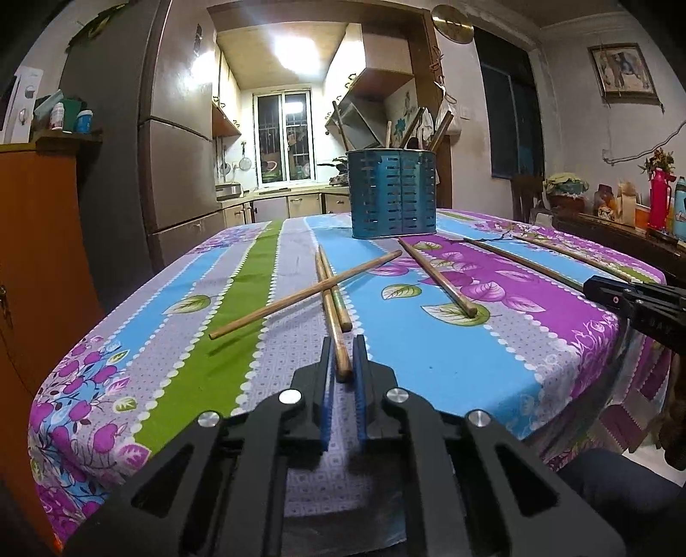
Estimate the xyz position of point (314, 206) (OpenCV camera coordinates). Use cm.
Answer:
(-32.9, -88.3, 292.3)

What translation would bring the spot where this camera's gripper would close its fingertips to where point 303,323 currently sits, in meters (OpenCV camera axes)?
(-0.025, -0.009, 0.036)

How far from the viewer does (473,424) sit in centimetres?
6.2

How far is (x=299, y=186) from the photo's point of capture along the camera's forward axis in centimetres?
322.7

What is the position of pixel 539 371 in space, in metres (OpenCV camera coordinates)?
(0.096, 0.043, 0.097)

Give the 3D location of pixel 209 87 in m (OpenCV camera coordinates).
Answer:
(-0.622, -0.912, 0.848)

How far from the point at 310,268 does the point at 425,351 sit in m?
0.173

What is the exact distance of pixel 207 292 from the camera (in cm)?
23.2

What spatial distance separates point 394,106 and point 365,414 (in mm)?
2392

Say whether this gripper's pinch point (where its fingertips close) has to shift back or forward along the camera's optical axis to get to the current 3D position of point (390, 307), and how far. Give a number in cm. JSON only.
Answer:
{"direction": "forward", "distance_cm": 5.0}

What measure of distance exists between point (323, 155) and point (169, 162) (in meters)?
2.923

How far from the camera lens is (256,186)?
3.142 meters

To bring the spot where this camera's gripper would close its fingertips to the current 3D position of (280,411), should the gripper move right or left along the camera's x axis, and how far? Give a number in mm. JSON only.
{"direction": "left", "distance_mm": 19}

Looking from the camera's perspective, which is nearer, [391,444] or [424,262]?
[391,444]

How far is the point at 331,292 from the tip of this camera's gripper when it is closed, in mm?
80

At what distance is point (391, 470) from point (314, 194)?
3.046 meters

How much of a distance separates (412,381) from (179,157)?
0.957 m

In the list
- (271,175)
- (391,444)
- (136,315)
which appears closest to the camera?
(391,444)

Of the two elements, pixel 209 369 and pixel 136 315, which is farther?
pixel 136 315

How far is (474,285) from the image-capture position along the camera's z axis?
205 mm

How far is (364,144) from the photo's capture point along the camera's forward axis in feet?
7.878

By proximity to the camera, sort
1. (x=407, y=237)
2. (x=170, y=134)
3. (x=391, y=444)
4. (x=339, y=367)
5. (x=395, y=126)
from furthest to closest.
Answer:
(x=395, y=126)
(x=170, y=134)
(x=407, y=237)
(x=339, y=367)
(x=391, y=444)

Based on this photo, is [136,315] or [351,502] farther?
[136,315]

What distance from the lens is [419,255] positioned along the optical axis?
0.287 m

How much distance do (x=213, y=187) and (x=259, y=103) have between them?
2717 mm

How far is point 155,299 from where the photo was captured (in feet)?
0.738

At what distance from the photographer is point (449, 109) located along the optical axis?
121.1 centimetres
